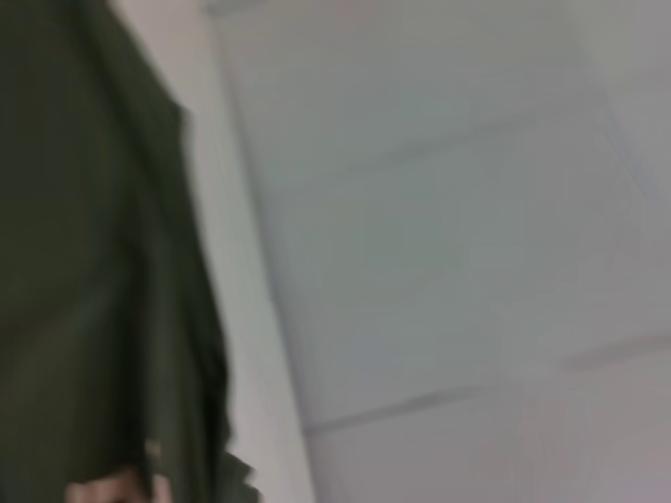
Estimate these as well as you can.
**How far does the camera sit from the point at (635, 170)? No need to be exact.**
92 centimetres.

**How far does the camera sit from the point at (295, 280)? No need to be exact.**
96 centimetres.

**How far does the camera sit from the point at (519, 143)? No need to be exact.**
96 centimetres.

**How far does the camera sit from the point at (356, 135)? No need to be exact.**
102 centimetres.

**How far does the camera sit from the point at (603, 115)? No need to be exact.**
95 centimetres.

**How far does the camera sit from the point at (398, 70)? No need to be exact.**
104 centimetres.

